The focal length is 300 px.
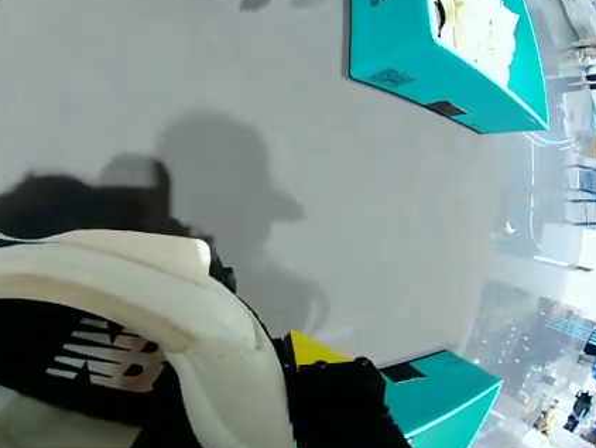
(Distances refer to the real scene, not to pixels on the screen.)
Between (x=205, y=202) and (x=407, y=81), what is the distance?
10.47 inches

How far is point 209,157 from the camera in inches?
11.10

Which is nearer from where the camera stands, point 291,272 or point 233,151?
point 233,151

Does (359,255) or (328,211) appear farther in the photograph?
(359,255)

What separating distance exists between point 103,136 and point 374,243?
1.098 ft

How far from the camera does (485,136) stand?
17.98 inches

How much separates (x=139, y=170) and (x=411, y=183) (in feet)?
1.102

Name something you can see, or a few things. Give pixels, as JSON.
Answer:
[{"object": "beige sneaker", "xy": [473, 7]}]

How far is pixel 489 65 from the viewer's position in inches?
13.23

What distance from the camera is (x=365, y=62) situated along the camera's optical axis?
0.996ft

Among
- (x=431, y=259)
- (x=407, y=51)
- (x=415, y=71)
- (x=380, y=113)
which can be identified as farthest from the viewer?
(x=431, y=259)

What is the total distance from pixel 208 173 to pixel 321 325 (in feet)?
0.740

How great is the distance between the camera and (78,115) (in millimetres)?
221

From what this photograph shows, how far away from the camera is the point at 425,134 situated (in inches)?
15.43

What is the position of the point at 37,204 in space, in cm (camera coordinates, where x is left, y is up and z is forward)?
(25.6, 2.1, 21.3)

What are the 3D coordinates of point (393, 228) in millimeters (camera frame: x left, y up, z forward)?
(-127, -5, 384)

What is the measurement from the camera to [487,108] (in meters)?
0.322

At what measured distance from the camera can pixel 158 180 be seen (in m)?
0.265
